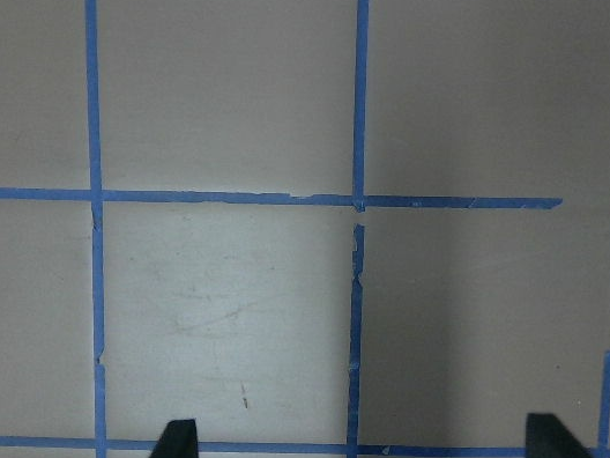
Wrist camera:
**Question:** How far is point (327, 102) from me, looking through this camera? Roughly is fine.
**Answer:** 48 centimeters

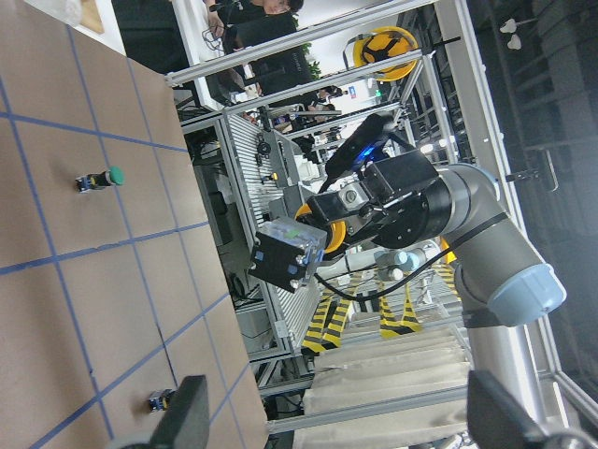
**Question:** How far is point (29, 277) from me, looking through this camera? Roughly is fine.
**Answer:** 64 centimeters

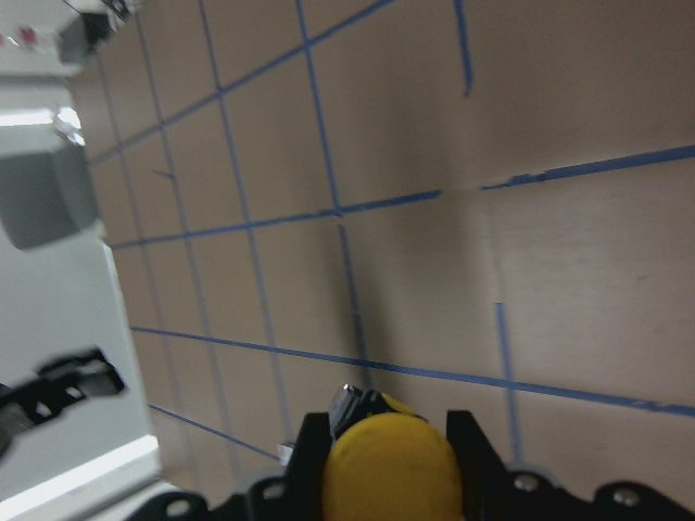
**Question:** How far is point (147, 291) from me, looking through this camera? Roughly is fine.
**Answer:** 132 centimeters

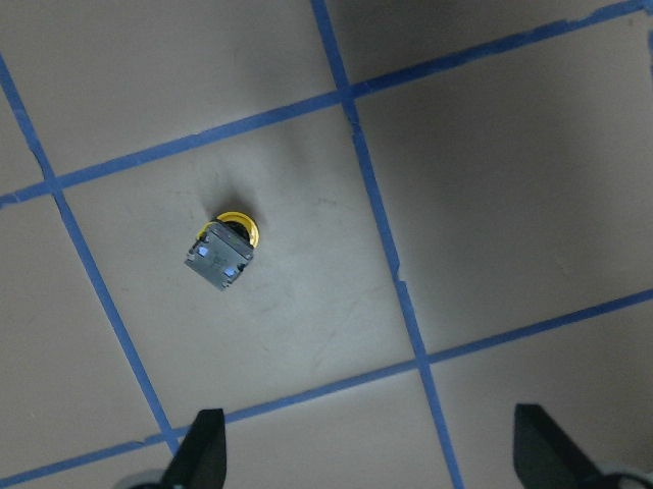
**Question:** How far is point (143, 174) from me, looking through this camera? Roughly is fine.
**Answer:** 37 centimeters

